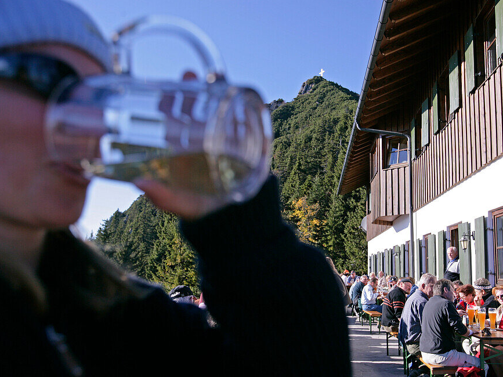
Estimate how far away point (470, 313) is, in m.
7.320
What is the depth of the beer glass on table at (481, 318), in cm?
641.0
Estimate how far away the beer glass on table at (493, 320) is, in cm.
676.6
